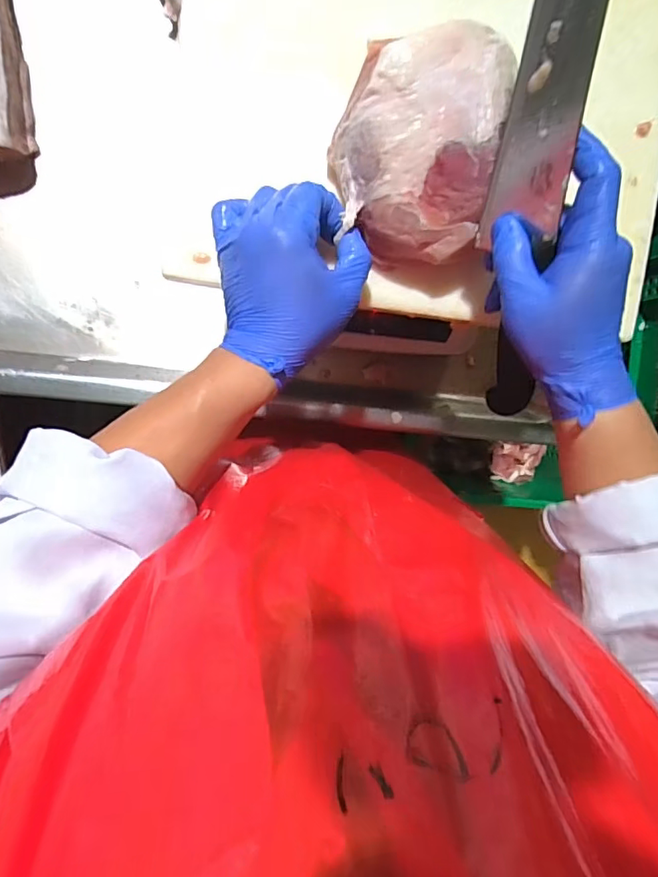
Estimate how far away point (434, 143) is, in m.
0.305
